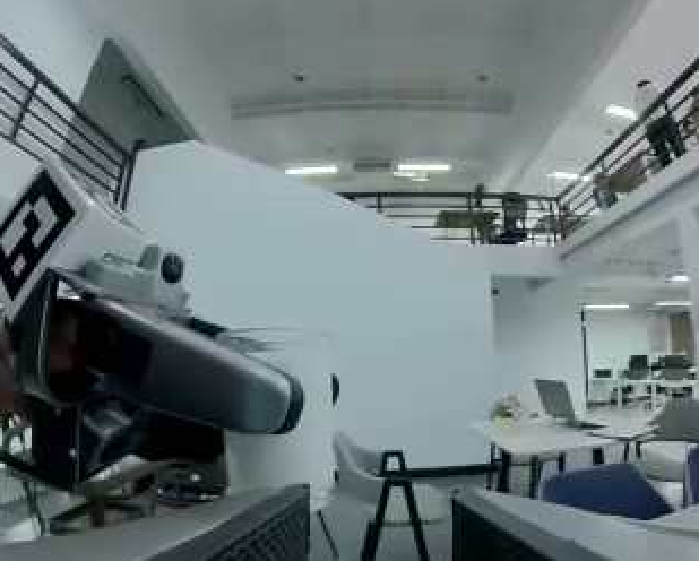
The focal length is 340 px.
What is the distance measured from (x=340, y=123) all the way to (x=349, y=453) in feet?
21.889

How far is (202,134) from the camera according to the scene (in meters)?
5.483

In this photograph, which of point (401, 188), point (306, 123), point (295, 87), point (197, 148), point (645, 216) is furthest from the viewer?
point (401, 188)

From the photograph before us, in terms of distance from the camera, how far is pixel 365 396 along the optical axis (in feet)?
9.957

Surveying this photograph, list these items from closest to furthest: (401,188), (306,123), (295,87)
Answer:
(295,87) → (306,123) → (401,188)

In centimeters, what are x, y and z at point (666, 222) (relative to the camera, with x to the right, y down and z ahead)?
(308.4, -67.2, 259.0)

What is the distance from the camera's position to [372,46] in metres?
5.143

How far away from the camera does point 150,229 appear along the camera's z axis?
3.483 metres

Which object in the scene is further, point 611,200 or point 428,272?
point 611,200

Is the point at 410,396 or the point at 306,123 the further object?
the point at 306,123

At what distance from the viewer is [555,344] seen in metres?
5.121

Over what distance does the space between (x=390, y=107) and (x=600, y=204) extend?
13.650 ft

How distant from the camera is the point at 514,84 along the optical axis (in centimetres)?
558.7

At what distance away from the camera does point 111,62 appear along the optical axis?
434.3 cm

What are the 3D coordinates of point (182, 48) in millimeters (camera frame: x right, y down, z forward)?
(-2404, -3350, 4286)

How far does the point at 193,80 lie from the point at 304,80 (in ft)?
5.849

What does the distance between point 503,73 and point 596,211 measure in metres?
3.001

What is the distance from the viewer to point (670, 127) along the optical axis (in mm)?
2537

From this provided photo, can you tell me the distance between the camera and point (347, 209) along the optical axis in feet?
11.276

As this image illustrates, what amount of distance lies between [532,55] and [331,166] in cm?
473.5

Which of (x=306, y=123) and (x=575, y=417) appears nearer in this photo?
(x=575, y=417)

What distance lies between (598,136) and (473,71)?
2.889 m

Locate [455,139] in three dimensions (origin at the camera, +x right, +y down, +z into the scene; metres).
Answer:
(2.253, -3.117, 7.047)
